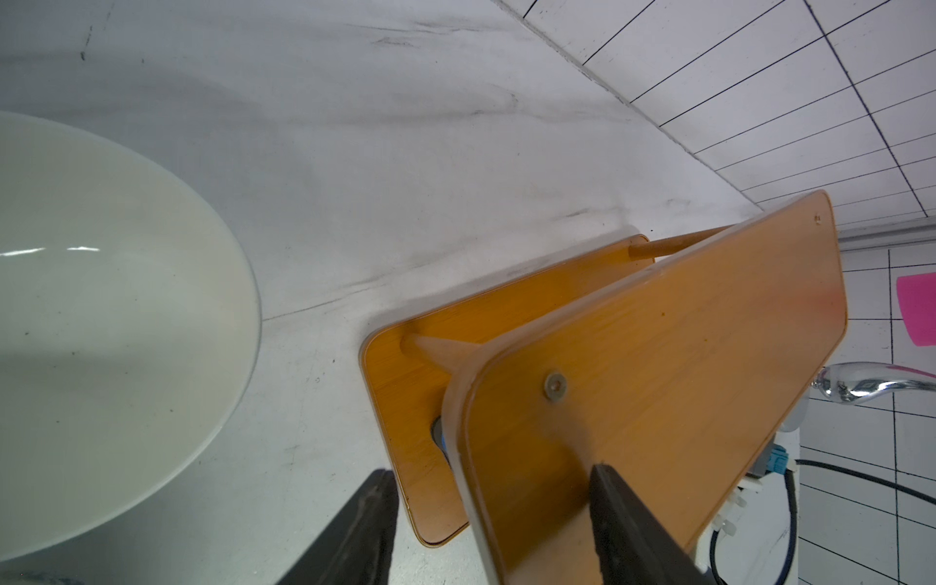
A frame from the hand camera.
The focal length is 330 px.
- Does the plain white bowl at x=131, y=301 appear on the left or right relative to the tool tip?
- left
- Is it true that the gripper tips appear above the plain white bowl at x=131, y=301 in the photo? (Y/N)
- N
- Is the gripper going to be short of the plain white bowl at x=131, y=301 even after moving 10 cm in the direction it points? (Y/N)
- N
